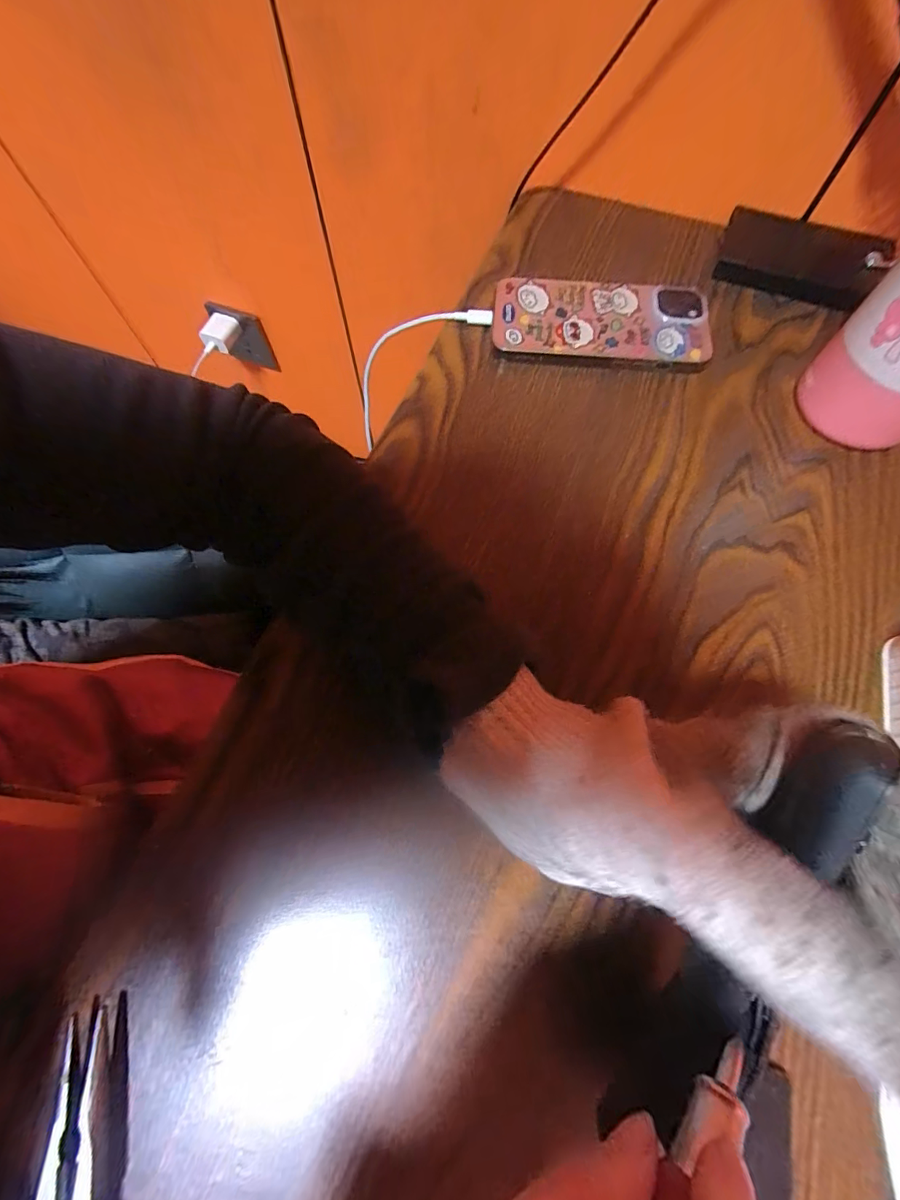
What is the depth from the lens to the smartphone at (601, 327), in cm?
30.1
